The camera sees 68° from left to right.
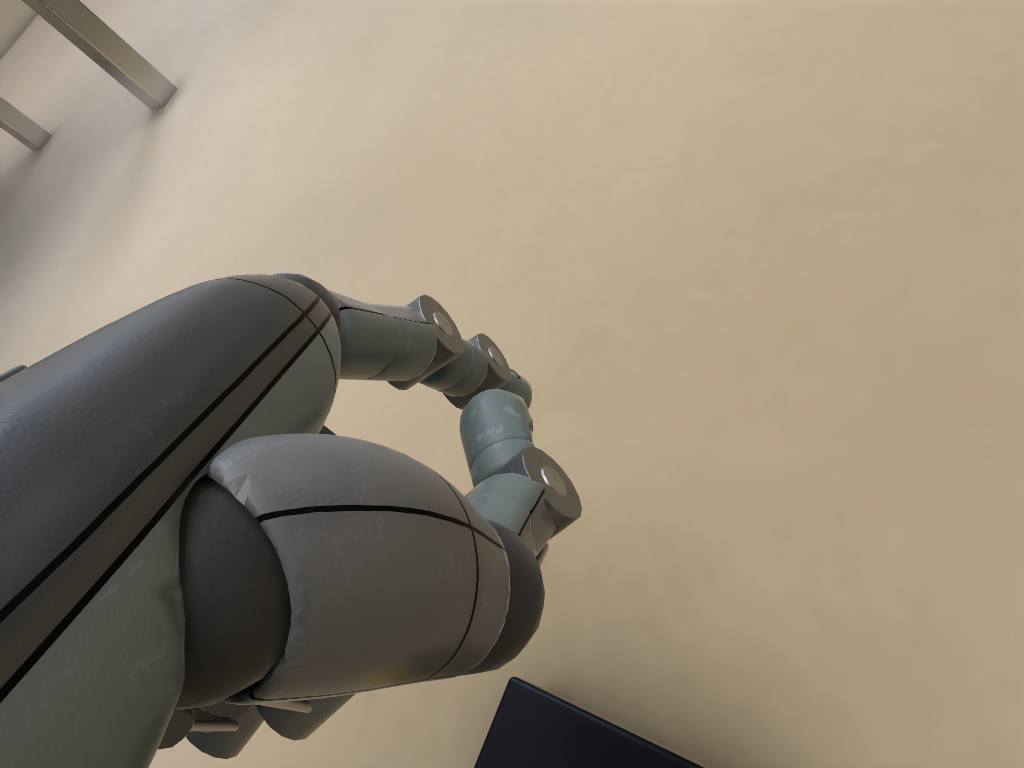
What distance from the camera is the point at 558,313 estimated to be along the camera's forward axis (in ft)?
1.177

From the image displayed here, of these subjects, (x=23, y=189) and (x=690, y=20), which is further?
(x=23, y=189)

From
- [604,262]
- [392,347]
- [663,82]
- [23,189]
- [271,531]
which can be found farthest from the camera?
[23,189]

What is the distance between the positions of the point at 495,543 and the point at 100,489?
62 mm

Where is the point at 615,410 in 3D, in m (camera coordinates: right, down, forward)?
(0.043, 0.011, 0.310)

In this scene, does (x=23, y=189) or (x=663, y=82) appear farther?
(x=23, y=189)

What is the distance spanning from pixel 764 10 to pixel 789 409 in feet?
0.776

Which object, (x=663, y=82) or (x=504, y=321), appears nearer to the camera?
(x=504, y=321)

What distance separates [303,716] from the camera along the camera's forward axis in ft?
0.486

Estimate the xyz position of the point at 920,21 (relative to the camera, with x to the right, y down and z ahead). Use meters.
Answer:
(0.176, -0.156, 0.323)

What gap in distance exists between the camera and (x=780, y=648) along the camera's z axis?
22.8 centimetres

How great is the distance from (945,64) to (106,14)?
191.0 centimetres

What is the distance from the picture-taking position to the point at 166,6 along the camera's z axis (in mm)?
1335

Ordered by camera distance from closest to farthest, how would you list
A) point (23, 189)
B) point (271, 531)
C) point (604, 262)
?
point (271, 531) < point (604, 262) < point (23, 189)

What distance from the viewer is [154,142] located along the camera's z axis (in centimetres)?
92.1

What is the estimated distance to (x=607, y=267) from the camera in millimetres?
356

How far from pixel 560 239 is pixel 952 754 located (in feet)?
0.891

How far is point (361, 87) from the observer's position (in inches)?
25.13

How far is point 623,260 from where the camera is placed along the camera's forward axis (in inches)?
13.86

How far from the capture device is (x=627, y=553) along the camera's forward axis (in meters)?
0.273

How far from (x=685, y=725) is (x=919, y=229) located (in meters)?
0.192

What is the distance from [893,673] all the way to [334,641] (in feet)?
0.593

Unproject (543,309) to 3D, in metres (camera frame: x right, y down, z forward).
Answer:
(0.015, -0.036, 0.366)
